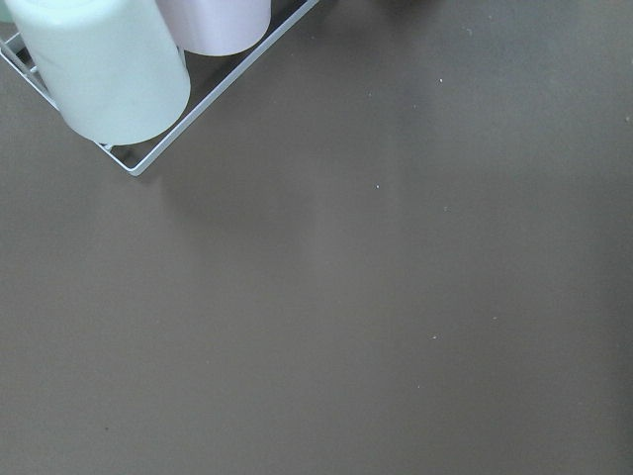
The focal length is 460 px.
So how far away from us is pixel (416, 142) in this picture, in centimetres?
38.6 cm

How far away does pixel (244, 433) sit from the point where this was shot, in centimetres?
33.6 cm

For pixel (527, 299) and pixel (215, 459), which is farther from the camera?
Pixel (527, 299)

